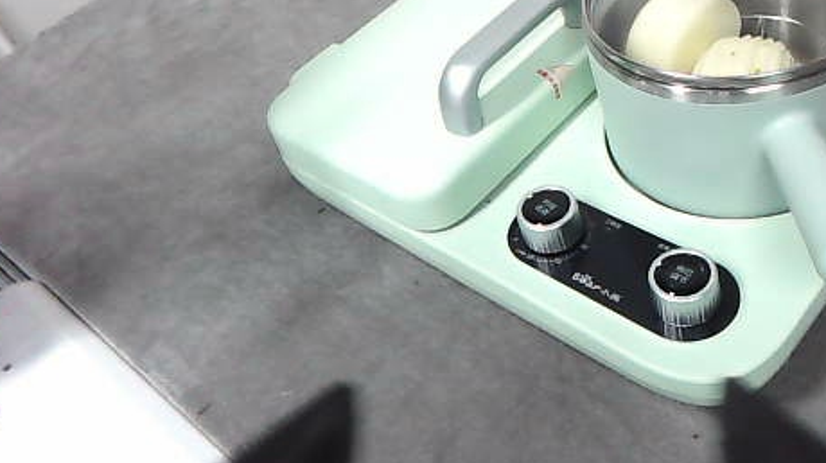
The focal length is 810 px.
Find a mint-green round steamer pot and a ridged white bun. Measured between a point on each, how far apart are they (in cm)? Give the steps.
Mint-green round steamer pot: at (735, 135), depth ≈ 37.5 cm
Ridged white bun: at (746, 60), depth ≈ 40.7 cm
Gap across the image ≈ 4.3 cm
Depth gap = 40.7 - 37.5 = 3.2 cm
Straight-line distance = sqrt(gap across the image^2 + depth gap^2) = sqrt(4.3^2 + 3.2^2) = 5.4 cm
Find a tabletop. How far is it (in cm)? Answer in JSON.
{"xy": [160, 144], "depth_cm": 66.2}
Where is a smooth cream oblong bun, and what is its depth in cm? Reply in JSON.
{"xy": [677, 26], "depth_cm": 42.4}
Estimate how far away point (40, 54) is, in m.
0.803
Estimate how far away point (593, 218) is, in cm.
43.9
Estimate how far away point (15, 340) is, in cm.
54.3
